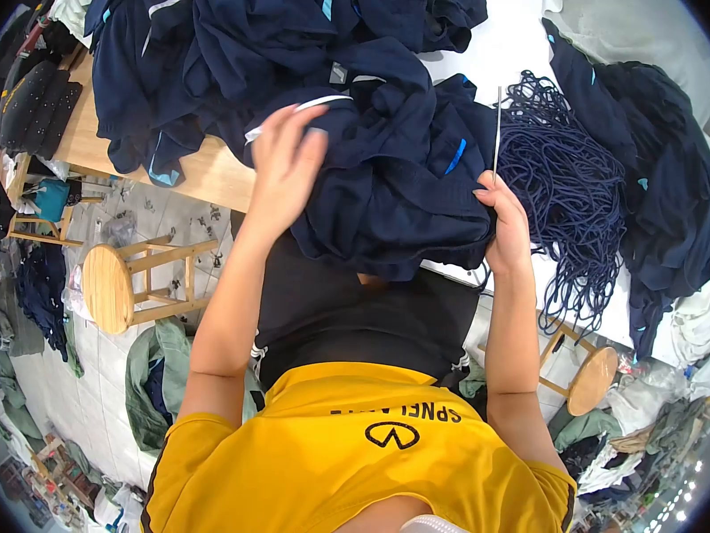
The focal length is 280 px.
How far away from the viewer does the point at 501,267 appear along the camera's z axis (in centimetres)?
28.9

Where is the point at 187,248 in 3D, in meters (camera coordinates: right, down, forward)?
(-0.668, -0.070, 0.946)

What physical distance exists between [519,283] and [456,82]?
1.166 ft

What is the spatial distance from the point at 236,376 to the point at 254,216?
0.20 meters

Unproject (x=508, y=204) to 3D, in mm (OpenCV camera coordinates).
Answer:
(159, -64, 247)

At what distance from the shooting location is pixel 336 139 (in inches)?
13.33

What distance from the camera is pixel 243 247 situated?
25.3cm

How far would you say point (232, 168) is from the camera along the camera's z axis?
1.411 feet

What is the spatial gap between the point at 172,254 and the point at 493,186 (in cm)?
97.0

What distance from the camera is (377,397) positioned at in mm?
235

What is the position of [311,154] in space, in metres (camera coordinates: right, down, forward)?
(-0.040, -0.103, 0.235)

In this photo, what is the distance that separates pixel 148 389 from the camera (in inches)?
36.37

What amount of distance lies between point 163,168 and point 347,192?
36.4 cm

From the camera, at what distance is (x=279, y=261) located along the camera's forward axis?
533 millimetres

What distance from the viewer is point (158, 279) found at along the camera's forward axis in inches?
44.89

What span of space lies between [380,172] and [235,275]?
227 millimetres

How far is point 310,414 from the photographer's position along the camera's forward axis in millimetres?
212
